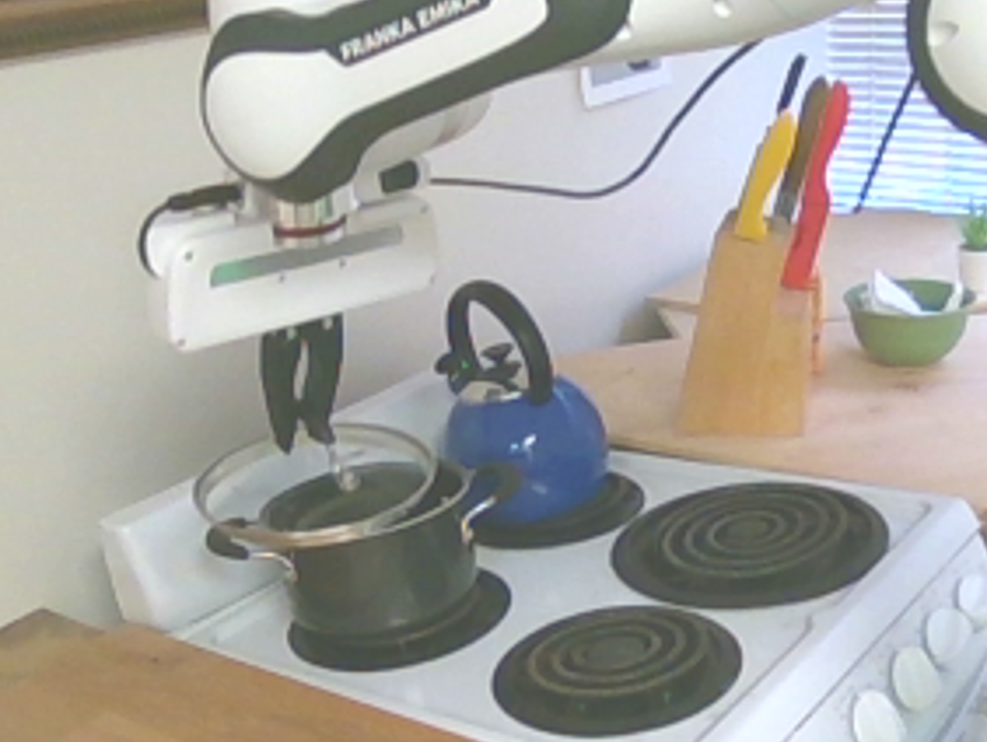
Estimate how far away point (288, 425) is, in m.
0.973
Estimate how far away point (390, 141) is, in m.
0.750
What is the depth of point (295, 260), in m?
0.898
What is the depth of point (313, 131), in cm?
70.3
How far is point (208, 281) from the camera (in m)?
0.862
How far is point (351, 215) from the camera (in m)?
0.904
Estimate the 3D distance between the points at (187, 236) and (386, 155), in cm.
15.8
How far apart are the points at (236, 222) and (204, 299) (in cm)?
5.1
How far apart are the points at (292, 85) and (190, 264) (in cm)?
19.1
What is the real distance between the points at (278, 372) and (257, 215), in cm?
12.2
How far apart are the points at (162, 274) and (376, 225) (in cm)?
14.9
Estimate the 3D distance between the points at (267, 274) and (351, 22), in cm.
24.8
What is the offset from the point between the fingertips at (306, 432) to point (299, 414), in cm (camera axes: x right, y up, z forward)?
0.0, 1.1, -2.4
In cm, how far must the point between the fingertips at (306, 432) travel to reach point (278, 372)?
5.7
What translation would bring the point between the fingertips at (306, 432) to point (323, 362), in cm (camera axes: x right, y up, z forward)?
1.8, 4.6, -2.9
